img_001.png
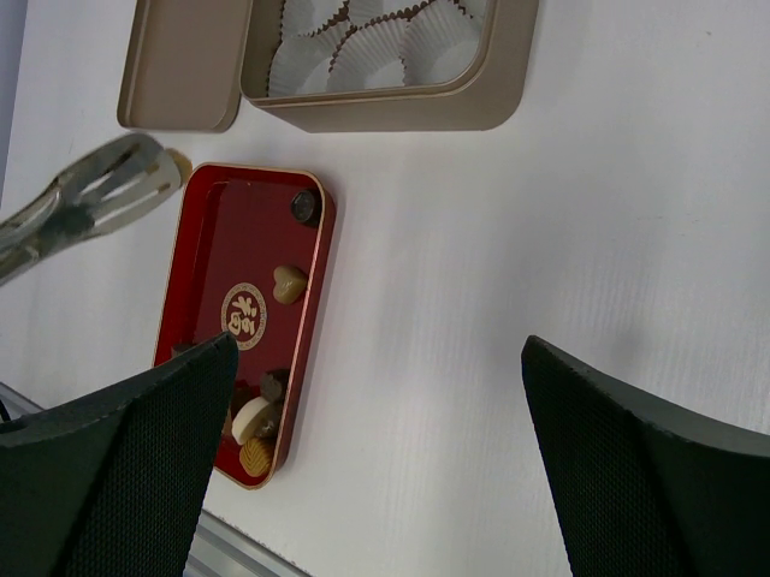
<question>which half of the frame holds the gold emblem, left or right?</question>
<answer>Left.</answer>
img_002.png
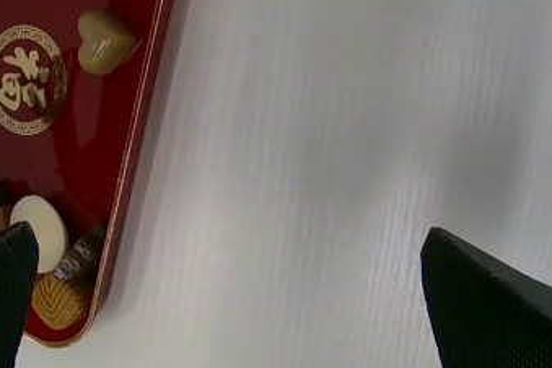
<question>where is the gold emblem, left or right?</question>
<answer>Left.</answer>
